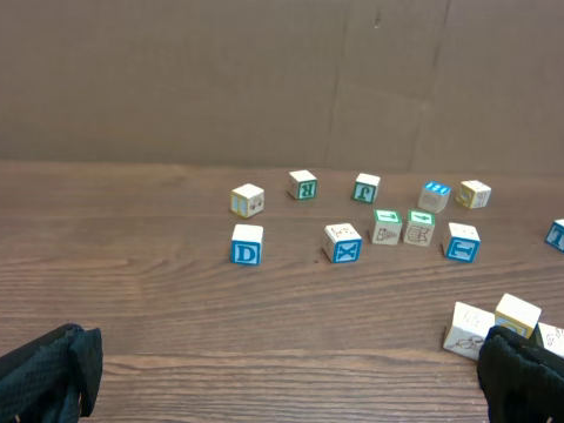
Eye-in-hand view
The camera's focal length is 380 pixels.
| pixel <242, 307> z-depth | 34.1 centimeters |
| farther from camera (pixel <51, 167> vs pixel <338, 402>) | pixel <51, 167> |
| nearer of pixel <515, 58> and pixel <338, 321> | pixel <338, 321> |
| direct distance pixel <338, 321>–pixel <306, 17> | 41.6 centimeters |
